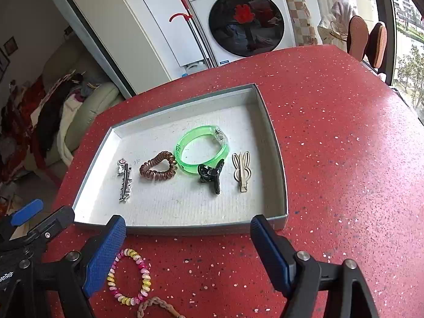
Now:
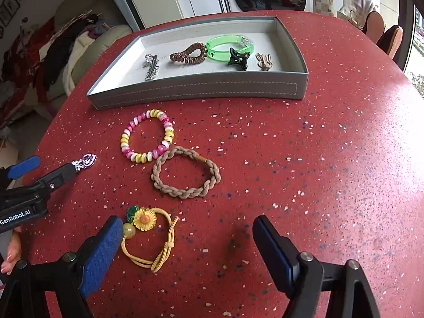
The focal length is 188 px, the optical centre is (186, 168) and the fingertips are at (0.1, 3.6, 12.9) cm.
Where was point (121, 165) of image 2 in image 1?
[112, 301]
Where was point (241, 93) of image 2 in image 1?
[212, 235]
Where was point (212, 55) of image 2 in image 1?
[183, 168]
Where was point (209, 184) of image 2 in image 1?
out of view
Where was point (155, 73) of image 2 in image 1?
[128, 191]
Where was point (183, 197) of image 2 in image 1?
out of view
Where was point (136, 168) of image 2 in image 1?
[124, 308]
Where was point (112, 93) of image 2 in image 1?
[90, 225]
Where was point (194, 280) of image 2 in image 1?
out of view
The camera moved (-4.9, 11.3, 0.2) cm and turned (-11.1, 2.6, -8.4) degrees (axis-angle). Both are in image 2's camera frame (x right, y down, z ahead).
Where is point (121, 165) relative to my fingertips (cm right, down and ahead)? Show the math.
Match in image 1: (112, 301)
Lens distortion: too large to triangulate
Depth ≈ 19.3 cm
Right of the camera ≈ -7.0 cm
Down from the camera ≈ -0.3 cm
From the fingertips = (right, down, depth) - fingertips = (-7.0, -0.3, 19.3) - (0.1, 3.6, 12.9) = (-7.1, -3.9, 6.4) cm
Would closing now pinch that exact spot? no
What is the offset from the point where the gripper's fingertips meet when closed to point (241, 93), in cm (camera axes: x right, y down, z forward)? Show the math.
Match in image 1: (212, 235)
Lens distortion: too large to triangulate
Depth ≈ 18.5 cm
Right of the camera ≈ 5.9 cm
Down from the camera ≈ -8.0 cm
From the fingertips = (right, down, depth) - fingertips = (5.9, -8.0, 18.5) - (0.1, 3.6, 12.9) = (5.8, -11.6, 5.6) cm
Would closing now pinch that exact spot? no
